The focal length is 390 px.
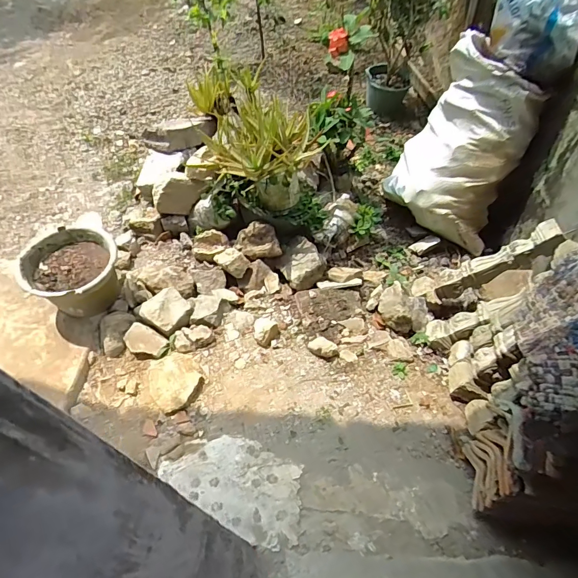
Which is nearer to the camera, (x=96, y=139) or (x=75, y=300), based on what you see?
(x=75, y=300)

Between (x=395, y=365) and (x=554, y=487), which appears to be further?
(x=395, y=365)

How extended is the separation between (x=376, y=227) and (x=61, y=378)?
55.09 inches

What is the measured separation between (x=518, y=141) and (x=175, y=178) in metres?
1.289

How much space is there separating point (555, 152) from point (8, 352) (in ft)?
6.483

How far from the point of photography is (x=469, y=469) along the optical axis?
3.490ft

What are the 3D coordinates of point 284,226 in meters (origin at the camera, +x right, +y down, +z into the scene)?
(-0.018, -0.259, 1.601)

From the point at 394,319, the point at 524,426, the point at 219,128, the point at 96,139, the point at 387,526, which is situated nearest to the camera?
the point at 524,426

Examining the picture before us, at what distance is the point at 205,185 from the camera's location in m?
1.565

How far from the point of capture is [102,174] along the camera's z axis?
201.5 cm

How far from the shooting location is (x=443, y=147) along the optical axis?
1.523 meters

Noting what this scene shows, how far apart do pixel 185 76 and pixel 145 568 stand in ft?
8.948

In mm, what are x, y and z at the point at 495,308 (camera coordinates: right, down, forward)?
(632, 59, 1194)

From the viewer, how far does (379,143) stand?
221.0 centimetres

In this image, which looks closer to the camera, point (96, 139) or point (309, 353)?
point (309, 353)

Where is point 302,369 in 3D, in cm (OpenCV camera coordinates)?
(4.5, 26.8, 130.1)

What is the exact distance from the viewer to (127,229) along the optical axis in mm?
1745

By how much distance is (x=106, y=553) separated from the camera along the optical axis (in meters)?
0.250

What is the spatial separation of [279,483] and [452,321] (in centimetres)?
77.8

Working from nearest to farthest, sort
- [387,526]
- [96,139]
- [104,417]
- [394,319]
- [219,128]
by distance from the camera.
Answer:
[387,526], [104,417], [394,319], [219,128], [96,139]

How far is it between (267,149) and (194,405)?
89.8cm

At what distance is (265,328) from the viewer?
1354 millimetres

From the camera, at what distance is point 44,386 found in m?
1.235
